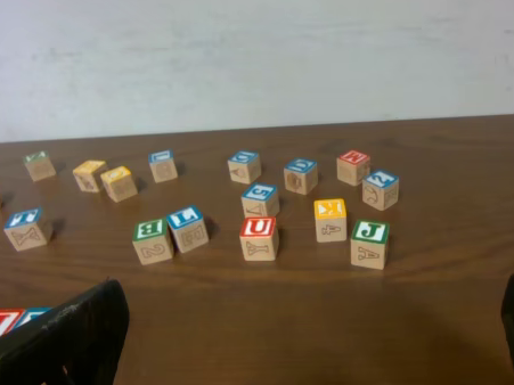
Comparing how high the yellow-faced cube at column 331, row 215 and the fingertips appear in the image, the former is higher.
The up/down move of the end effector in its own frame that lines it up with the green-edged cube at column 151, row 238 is 12 cm down.
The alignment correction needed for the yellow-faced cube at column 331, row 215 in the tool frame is 2 cm right and 11 cm down.
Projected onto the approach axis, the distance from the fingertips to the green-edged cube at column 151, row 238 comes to 22 cm.
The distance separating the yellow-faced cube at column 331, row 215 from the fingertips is 26 cm.
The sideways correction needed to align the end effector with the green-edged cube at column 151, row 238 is 15 cm left.
